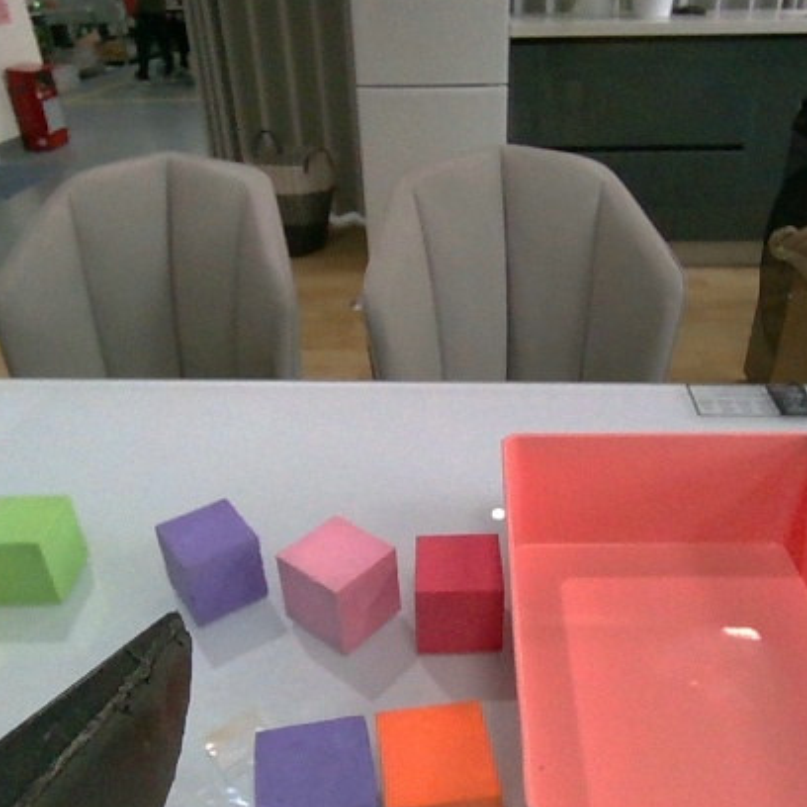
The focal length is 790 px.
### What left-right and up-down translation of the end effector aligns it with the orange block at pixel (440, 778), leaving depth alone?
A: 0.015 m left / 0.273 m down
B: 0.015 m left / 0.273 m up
A: 0.015 m left / 0.273 m down

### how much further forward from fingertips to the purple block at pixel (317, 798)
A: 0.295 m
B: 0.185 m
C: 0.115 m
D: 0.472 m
B: 0.185 m

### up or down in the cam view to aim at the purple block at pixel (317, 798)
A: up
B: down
B: down

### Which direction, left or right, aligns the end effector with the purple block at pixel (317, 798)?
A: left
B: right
A: left

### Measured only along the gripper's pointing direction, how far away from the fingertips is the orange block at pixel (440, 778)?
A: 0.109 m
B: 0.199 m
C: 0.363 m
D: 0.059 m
B: 0.199 m

